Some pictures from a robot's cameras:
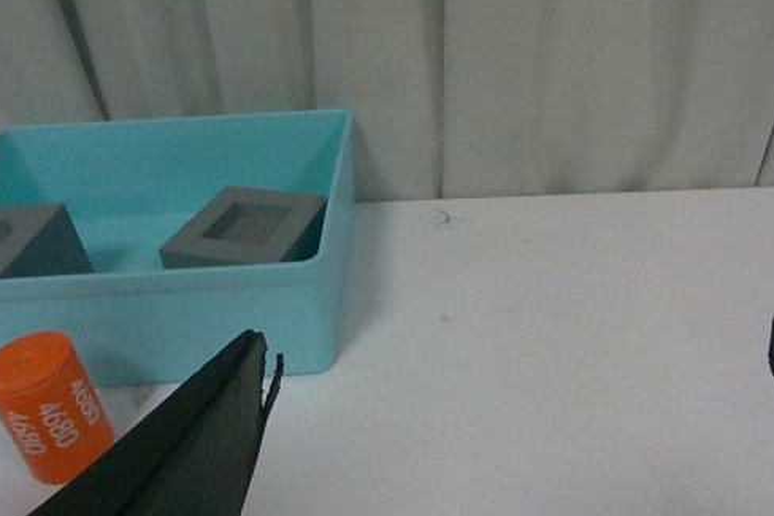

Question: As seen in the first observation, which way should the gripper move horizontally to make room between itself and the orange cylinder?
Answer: right

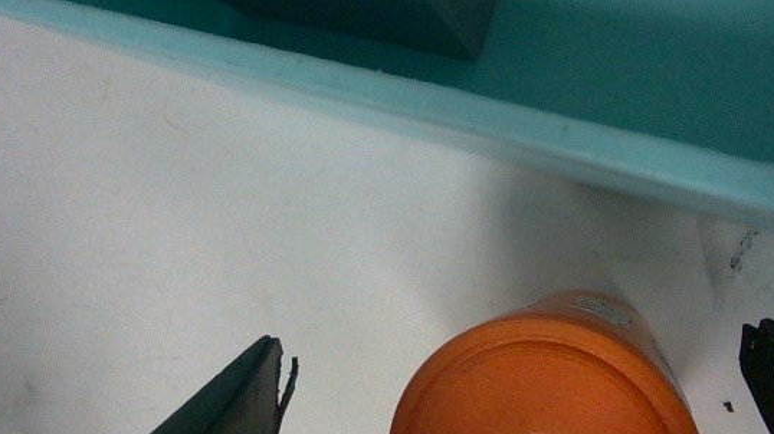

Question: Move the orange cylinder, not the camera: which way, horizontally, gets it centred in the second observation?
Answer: left

